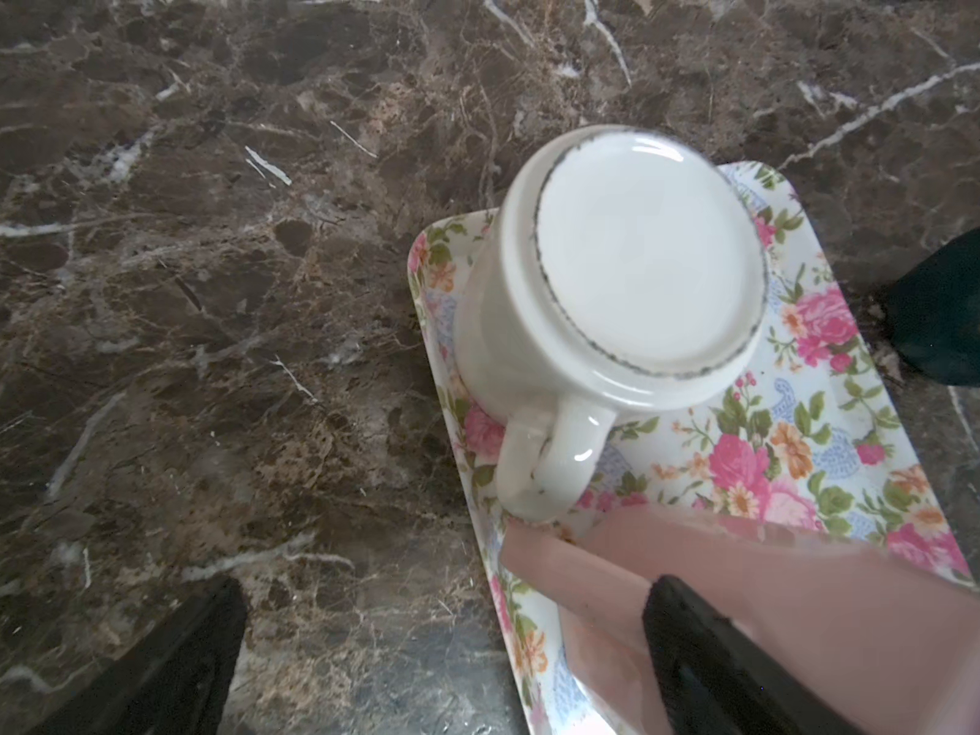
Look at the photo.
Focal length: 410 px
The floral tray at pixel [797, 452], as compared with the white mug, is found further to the right in the image.
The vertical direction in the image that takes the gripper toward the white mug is up.
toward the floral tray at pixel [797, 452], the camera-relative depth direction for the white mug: farther
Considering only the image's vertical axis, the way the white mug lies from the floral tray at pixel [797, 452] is up.
